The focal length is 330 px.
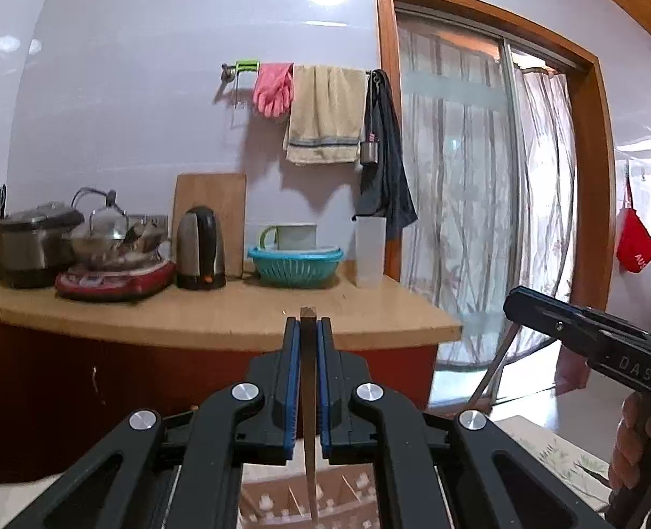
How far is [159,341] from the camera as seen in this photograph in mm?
565

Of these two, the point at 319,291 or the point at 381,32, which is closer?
the point at 319,291

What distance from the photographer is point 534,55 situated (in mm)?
1318

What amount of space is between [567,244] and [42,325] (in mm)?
2330

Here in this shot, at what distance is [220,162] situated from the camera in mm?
1064

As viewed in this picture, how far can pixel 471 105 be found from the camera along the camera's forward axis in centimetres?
137.6

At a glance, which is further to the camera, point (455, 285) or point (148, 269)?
point (455, 285)

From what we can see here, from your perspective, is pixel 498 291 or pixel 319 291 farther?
pixel 498 291

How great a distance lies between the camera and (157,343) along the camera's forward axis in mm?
565

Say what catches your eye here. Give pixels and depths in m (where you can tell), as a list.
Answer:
- pinkish slotted utensil basket (341, 527): 0.253 m
- thin brown chopstick (309, 410)
- floral cloth (549, 452): 0.428 m

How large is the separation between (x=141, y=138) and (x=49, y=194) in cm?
48.4

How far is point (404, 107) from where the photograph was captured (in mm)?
1341

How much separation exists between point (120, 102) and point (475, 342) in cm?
192.3

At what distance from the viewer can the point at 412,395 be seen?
0.677m

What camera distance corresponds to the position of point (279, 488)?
0.940 feet

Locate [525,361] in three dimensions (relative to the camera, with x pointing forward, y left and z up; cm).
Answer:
(161.2, -117.4, -58.0)

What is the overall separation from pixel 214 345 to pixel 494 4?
6.115ft

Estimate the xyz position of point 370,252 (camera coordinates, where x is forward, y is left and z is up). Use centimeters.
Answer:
(94.4, -13.0, 3.3)
